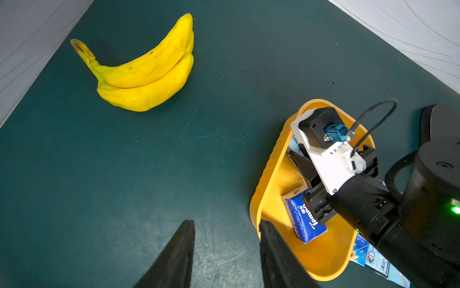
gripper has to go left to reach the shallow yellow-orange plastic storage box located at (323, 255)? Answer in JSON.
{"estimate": false}

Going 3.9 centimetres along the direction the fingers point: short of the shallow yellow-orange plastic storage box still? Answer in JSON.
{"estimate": true}

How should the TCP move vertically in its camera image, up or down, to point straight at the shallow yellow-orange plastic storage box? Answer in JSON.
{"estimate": "down"}

